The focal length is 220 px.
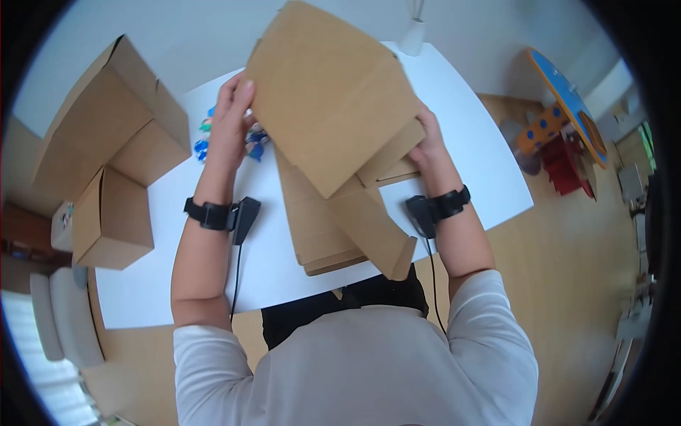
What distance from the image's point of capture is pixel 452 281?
0.340 metres

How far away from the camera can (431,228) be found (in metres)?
0.322

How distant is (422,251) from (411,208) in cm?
8.1

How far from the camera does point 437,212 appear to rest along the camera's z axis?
312mm

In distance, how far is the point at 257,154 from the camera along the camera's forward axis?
38.0 cm

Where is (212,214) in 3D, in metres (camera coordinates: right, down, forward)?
(-0.154, -0.013, 0.261)

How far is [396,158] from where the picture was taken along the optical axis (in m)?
0.295

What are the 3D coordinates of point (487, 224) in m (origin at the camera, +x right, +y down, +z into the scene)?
(0.330, 0.001, 0.367)

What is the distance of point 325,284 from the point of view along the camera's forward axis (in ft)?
1.159

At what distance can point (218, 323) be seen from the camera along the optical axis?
0.287 metres

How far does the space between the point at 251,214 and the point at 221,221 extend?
0.046 metres

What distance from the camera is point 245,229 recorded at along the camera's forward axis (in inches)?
11.97

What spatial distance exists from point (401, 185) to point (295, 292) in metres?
0.260

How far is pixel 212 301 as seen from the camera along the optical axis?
11.71 inches

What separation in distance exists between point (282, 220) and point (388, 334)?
247 mm

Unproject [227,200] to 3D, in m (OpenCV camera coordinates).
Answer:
(-0.139, -0.032, 0.275)
